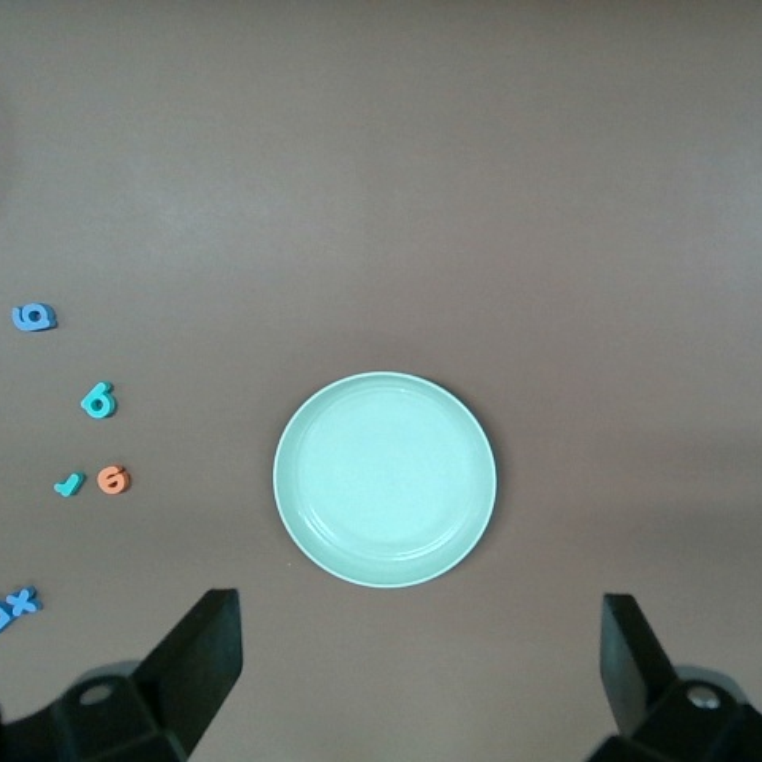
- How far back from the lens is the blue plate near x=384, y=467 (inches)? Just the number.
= 22.2
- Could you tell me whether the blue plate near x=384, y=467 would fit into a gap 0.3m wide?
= Yes.
